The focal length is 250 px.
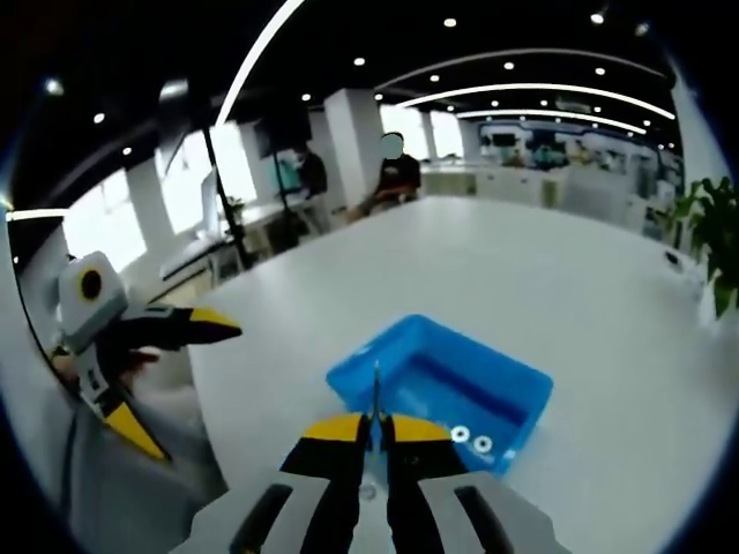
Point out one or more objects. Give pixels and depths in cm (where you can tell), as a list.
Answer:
- blue container [445,387]: 23.4 cm
- metal tweezers [375,394]

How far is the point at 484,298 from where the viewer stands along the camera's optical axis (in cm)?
35.5

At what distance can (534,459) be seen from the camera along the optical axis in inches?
5.51

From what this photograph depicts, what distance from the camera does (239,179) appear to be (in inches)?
124.65

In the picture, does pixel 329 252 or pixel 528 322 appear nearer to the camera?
pixel 528 322

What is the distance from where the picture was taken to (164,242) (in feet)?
8.956

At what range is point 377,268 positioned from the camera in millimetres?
515

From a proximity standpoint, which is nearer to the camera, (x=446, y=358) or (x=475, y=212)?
(x=446, y=358)

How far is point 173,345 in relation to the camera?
159 mm

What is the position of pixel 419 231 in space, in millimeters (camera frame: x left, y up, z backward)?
(-135, 182, -679)

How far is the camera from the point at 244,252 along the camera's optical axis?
854 millimetres

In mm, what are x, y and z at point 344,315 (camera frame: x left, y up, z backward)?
(44, -34, -385)

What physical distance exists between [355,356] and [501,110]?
6333mm

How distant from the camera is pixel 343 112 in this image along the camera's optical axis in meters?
3.019

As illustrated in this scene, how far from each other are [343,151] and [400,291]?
12.721 ft

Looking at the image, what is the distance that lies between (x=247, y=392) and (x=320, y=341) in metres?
0.128

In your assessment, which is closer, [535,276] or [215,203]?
[535,276]

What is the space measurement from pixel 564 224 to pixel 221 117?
418.4 centimetres
